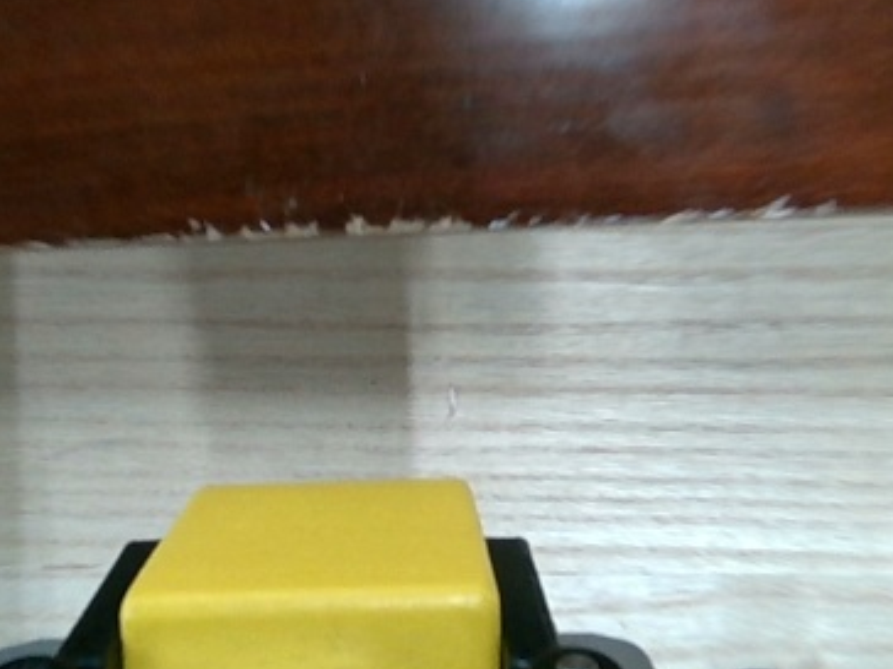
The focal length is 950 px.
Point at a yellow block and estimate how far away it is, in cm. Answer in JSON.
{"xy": [315, 650], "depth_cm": 12.2}
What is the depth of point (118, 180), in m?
0.161
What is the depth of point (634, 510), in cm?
23.7
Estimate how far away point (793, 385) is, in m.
0.235
